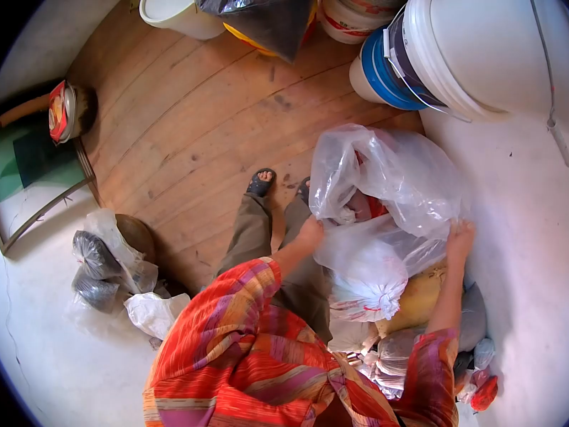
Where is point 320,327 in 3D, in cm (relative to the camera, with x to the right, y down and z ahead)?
(9.3, 30.8, 52.6)

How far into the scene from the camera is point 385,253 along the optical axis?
0.70 metres

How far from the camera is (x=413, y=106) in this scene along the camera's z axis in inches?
19.86

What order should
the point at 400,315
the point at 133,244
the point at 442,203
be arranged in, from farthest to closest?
the point at 133,244 → the point at 400,315 → the point at 442,203

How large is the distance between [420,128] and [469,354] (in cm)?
133.0

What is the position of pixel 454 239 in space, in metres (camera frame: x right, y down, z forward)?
(0.389, 0.061, 0.389)

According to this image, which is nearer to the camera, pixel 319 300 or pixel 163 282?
pixel 319 300

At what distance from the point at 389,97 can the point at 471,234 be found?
46.1cm

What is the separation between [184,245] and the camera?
4.430 feet

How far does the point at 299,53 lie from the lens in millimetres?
809

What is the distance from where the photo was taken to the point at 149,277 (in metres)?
1.08

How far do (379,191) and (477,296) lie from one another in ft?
2.96

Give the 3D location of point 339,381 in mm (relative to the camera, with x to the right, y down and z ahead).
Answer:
(59, 194, 191)

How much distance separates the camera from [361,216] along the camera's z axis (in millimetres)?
869

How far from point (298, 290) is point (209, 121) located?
89.4cm

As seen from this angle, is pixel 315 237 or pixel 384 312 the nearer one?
pixel 315 237

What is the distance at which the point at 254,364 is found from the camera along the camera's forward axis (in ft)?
0.59

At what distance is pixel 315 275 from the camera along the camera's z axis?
0.64m

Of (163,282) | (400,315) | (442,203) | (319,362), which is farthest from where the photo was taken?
(163,282)

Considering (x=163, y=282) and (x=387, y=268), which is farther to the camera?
(x=163, y=282)

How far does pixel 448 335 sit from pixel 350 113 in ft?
3.23

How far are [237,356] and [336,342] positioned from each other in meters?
0.98

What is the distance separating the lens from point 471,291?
81.1 cm
